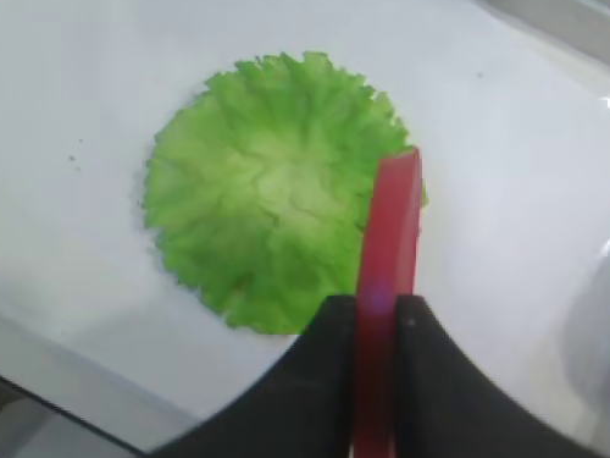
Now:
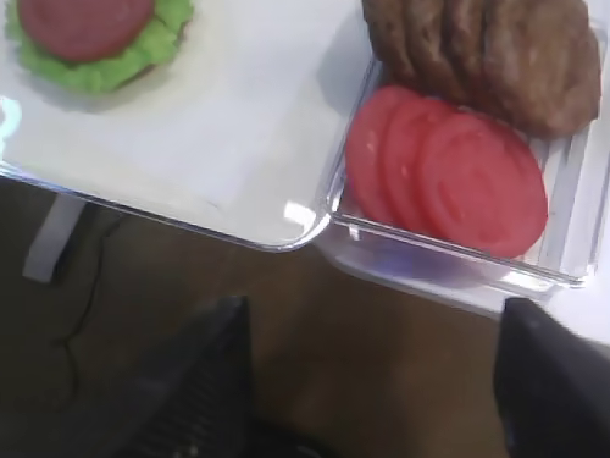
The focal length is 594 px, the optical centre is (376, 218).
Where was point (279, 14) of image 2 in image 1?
[520, 223]
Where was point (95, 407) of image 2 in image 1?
on the gripper
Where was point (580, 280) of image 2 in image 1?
out of view
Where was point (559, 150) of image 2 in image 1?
out of view
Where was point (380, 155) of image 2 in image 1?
out of view
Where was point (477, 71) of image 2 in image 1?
out of view
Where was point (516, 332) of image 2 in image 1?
on the gripper
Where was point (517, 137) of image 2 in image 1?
out of view
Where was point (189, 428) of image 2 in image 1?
on the gripper
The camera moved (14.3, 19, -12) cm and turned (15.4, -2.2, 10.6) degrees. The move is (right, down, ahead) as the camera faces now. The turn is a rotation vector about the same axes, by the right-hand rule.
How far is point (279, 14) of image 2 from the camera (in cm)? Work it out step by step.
Same point in image 1: (520, 223)
Lens distortion: small
Without the rotation = (520, 223) rotated by (-15.4, 2.2, -10.6) degrees = (563, 356)
Parallax in y = 356 - 14 = 342 px
Pixels from centre = 356 - 218 = 138 px
Depth = (focal length * move down - pixels from centre * move ahead) / parallax = (594 * 19 - 138 * (-12)) / 342 = (11286 - (-1656)) / 342 = 12942 / 342 = 37.8 cm
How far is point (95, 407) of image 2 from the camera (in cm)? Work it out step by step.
Same point in image 1: it moves with the camera, so can't triangulate
Depth ~ 7.6 cm
